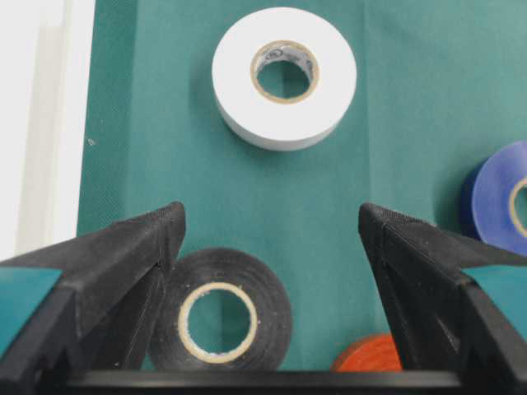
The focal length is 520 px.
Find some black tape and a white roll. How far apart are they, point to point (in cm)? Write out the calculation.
Black tape: at (215, 265), depth ≈ 25.2 cm
White roll: at (268, 36), depth ≈ 27.9 cm
Offset across the image ≈ 12.1 cm
Depth offset = 27.9 − 25.2 = 2.7 cm
Distance = √(offset across the image² + depth offset²) = √(12.1² + 2.7²) = 12.4 cm
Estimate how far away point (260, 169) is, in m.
0.281
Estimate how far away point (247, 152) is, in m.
0.283
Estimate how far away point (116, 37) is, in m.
0.293
